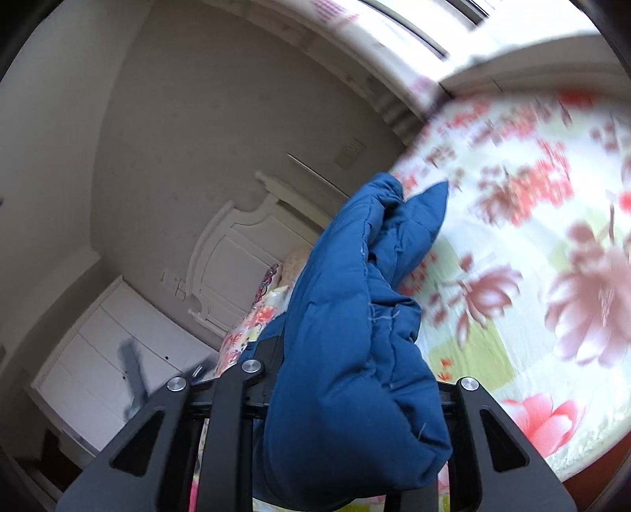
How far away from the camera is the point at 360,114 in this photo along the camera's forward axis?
1069 mm

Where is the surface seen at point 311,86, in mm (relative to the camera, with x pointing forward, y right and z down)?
(1015, -30, -896)

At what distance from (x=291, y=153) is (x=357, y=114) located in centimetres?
41.0

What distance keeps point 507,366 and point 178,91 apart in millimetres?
1779

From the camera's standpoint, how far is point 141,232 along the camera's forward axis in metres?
1.681

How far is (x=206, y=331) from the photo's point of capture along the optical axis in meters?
2.181

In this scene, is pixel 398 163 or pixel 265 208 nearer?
pixel 398 163

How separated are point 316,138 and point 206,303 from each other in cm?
156.2

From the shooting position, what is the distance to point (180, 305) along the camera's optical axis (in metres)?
2.058

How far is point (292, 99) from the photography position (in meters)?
1.066

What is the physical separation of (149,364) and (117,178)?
172.3 cm

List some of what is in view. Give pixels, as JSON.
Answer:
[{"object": "blue padded jacket", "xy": [347, 355]}]

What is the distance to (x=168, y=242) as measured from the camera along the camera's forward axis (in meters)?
1.683

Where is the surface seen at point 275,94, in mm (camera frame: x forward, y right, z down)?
(1060, -221, -881)

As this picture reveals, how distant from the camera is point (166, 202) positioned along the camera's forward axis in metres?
1.499

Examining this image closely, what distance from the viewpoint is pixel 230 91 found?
3.500 ft

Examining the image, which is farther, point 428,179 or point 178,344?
point 178,344
